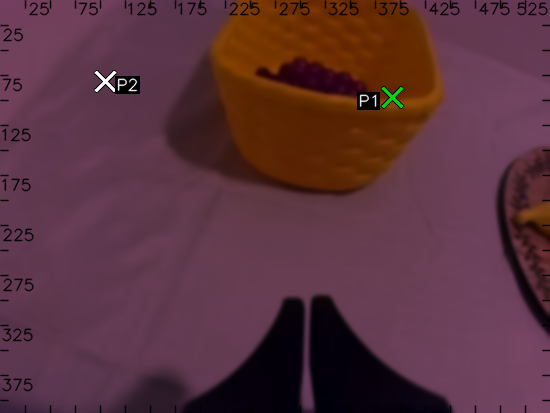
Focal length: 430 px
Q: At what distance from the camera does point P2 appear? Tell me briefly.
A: Around 45.9 centimeters.
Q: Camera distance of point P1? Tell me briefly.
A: It's about 41.8 centimeters away.
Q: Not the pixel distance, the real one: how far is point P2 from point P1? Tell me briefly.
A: 32.6 centimeters or so.
